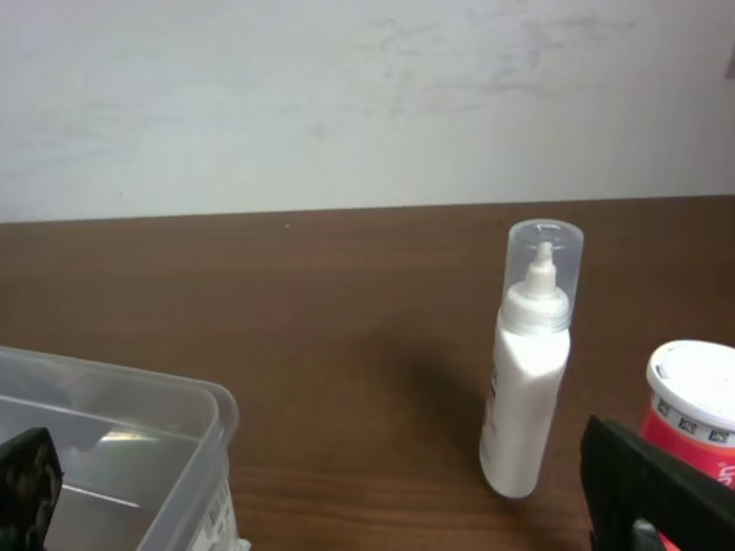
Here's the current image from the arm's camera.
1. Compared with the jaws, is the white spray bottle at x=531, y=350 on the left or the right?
right
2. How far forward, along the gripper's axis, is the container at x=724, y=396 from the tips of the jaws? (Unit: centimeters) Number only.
7.3
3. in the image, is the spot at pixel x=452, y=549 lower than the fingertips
yes
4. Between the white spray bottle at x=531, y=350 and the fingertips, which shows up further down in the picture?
the fingertips
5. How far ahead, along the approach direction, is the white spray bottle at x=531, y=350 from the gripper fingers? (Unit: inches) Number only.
4.5
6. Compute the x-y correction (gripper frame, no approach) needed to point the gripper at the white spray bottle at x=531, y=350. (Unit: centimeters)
right 10.2 / down 5.3
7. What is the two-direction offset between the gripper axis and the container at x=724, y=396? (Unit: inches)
right 6.0 / down 1.7
